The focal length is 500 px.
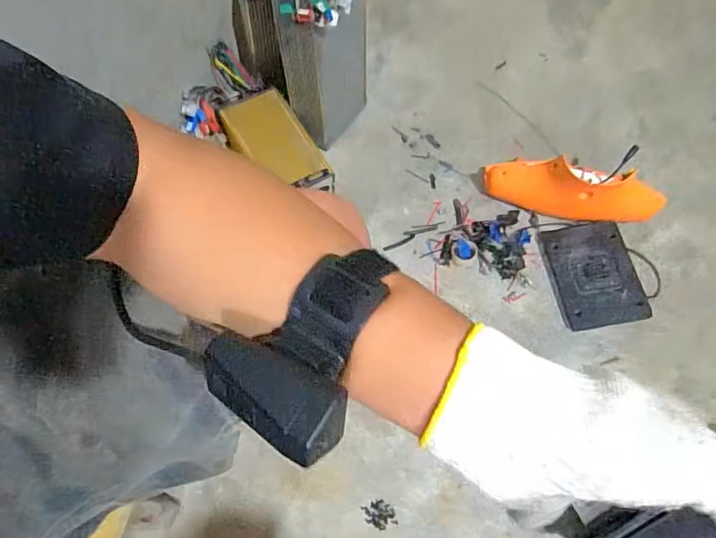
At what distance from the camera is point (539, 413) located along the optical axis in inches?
8.05

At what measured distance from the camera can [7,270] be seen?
0.883 ft

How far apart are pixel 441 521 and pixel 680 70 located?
3.206 ft

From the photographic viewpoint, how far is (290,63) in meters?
0.768

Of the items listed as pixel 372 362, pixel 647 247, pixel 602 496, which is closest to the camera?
pixel 602 496

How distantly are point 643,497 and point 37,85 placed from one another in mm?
304

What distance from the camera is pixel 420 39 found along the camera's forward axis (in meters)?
1.012

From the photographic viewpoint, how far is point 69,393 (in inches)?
12.39

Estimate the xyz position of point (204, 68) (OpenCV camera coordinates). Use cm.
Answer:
(-26.7, -34.9, 86.4)

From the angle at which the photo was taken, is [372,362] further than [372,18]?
No

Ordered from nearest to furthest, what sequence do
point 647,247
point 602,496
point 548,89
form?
point 602,496
point 647,247
point 548,89

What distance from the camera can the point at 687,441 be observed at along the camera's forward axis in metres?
0.186

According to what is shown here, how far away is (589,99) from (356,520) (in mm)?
880

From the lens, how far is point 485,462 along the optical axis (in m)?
0.216

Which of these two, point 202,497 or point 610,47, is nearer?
point 202,497

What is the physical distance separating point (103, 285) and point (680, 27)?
1.238 metres

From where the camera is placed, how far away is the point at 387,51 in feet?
3.360

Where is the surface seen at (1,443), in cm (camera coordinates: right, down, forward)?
(-23.2, 11.3, 32.3)

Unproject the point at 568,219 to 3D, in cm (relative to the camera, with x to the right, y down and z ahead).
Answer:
(37.1, -8.8, 87.1)

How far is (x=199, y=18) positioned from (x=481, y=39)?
1.776 feet

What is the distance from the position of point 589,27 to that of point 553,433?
1165mm

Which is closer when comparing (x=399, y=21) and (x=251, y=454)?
(x=251, y=454)

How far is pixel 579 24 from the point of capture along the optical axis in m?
1.105
